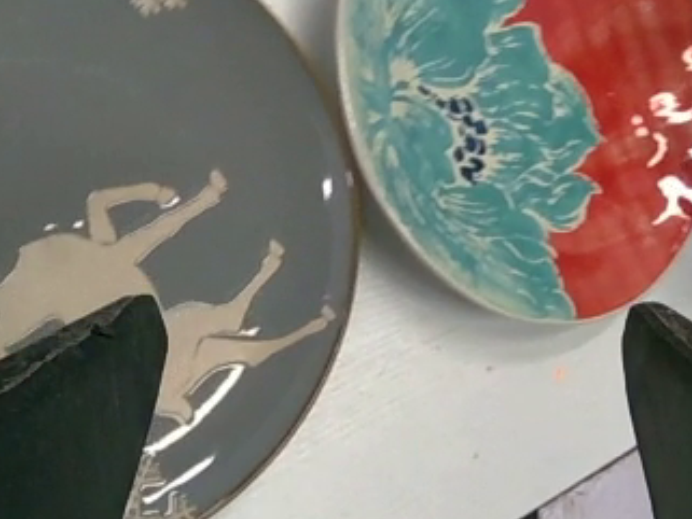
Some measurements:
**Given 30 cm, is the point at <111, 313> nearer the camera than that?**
Yes

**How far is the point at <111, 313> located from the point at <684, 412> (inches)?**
3 in

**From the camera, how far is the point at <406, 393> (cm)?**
35 cm

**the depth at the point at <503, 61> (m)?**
0.37 m

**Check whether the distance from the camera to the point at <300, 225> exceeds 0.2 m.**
Yes

